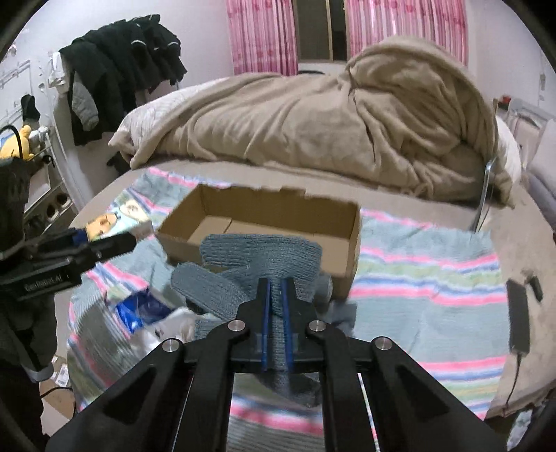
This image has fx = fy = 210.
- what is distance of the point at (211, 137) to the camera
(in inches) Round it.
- ~22 in
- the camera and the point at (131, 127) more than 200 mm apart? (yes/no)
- yes
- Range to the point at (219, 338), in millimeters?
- ~70 mm
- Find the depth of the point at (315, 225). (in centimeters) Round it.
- ~31 cm
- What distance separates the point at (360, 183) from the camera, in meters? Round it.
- ~0.47 m
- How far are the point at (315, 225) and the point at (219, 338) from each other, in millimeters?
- ~256 mm
